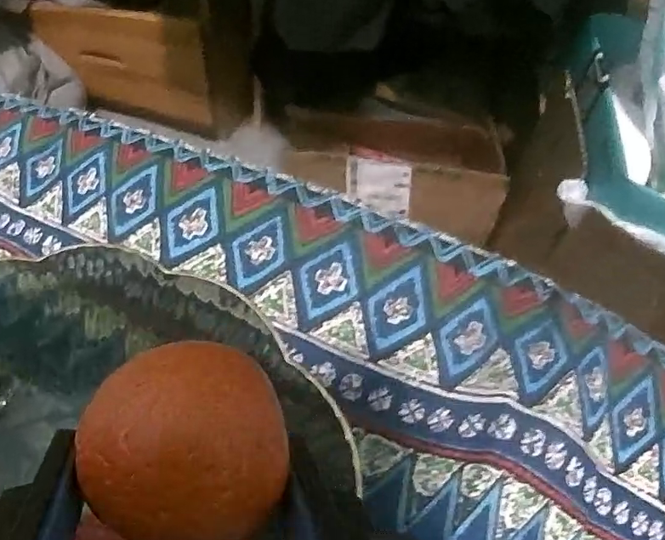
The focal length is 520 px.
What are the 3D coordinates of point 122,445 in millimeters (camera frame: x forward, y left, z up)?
(85, 37, -32)

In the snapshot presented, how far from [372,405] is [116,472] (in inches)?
5.76

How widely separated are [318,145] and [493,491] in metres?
0.524

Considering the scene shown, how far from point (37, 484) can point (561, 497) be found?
189 mm

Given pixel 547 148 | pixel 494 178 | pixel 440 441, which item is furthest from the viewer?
pixel 494 178

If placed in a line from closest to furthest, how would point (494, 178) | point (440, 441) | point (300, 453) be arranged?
point (300, 453)
point (440, 441)
point (494, 178)

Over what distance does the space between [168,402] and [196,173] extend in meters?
0.194

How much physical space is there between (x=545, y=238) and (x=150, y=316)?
0.379 m

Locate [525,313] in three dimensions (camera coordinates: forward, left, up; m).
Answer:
(0.228, -0.090, -0.017)

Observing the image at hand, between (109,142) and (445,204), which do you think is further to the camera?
(445,204)

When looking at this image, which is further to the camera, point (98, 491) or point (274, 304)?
point (274, 304)

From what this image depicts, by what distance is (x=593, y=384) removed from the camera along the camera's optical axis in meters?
0.211

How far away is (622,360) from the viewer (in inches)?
8.80

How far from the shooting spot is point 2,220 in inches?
10.16

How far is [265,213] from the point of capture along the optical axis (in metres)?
0.256

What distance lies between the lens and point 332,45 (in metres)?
0.438

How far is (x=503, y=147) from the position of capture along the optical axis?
631mm

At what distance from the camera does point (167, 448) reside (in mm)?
85

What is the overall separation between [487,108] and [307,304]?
1.782 ft

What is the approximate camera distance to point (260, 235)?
25.2 cm

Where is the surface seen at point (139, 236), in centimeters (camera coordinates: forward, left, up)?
(25.2, 9.6, 1.8)

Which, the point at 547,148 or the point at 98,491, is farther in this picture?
the point at 547,148

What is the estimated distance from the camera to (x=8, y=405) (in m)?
0.208
